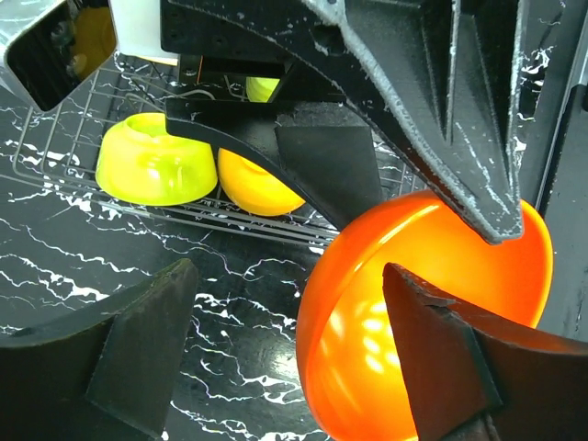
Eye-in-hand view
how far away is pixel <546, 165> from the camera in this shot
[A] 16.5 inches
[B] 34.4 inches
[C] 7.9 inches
[A] 16.5 inches
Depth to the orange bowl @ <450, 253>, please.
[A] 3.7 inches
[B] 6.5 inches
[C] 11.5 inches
[B] 6.5 inches
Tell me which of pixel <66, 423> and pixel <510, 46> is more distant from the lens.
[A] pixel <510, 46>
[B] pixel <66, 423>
[A] pixel <510, 46>
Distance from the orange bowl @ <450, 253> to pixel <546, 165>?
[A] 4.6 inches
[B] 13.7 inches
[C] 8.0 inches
[B] 13.7 inches
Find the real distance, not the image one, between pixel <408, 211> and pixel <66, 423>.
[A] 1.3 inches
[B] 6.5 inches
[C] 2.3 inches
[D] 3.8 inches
[D] 3.8 inches
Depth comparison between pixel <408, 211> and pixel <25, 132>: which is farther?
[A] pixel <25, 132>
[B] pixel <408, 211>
[A] pixel <25, 132>
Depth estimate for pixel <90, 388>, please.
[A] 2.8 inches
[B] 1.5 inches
[A] 2.8 inches
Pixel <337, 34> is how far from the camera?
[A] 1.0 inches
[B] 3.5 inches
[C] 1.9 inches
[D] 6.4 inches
[B] 3.5 inches
